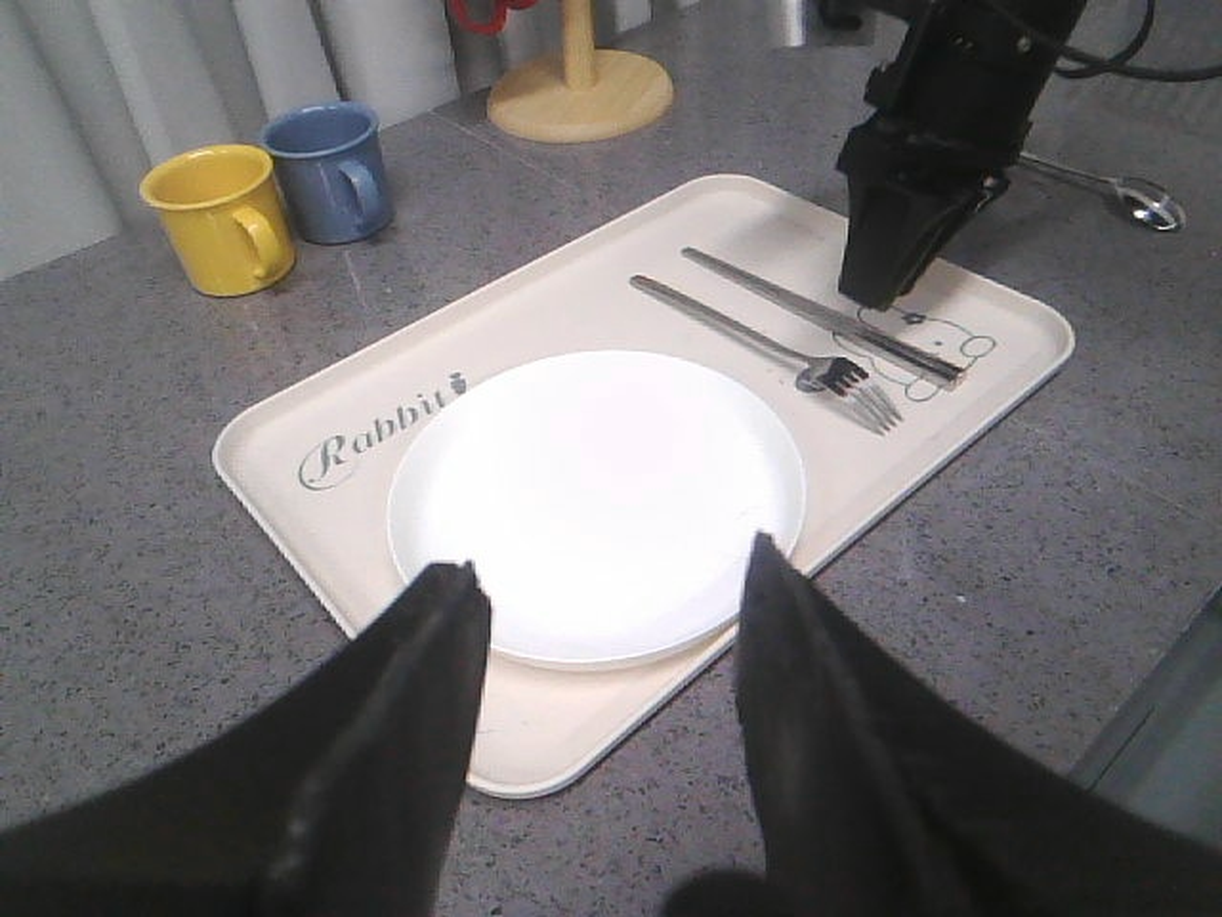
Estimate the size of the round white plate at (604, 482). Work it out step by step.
Physical span ≈ 17.8 cm
Opposite edges: (388, 510), (802, 510)
Span in the image = 802 − 388 = 414 px
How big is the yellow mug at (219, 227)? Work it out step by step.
Physical span ≈ 9.2 cm
Opposite edges: (199, 150), (236, 294)
Span in the image = √((236 − 199)² + (294 − 150)²) = 149 px
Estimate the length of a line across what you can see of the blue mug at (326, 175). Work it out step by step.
Physical span ≈ 9.2 cm
Opposite edges: (314, 106), (339, 244)
Span in the image = √((339 − 314)² + (244 − 106)²) = 140 px
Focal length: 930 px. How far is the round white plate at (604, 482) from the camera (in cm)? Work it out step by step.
Distance = focal length × physical span / span in the image = 930 × 17.8 / 414 = 40.0 cm
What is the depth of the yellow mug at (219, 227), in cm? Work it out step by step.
Distance = focal length × physical span / span in the image = 930 × 9.2 / 149 = 57.4 cm
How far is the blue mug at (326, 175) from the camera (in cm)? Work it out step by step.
Distance = focal length × physical span / span in the image = 930 × 9.2 / 140 = 61.1 cm
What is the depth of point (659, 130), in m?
0.708
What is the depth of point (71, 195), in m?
0.625
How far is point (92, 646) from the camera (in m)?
0.394
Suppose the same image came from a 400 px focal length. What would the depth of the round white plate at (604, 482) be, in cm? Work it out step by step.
Distance = focal length × physical span / span in the image = 400 × 17.8 / 414 = 17.2 cm
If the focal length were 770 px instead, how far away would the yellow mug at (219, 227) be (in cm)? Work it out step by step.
Distance = focal length × physical span / span in the image = 770 × 9.2 / 149 = 47.5 cm
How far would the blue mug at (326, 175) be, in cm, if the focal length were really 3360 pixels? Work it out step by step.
Distance = focal length × physical span / span in the image = 3360 × 9.2 / 140 = 220.8 cm
